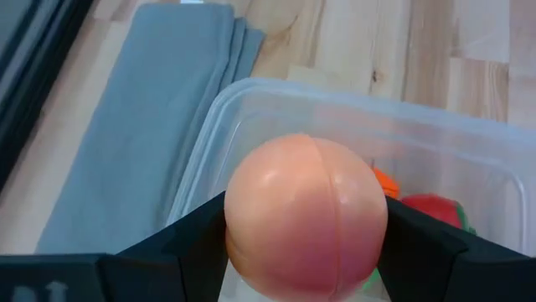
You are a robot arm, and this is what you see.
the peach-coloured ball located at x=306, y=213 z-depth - 73 millimetres.
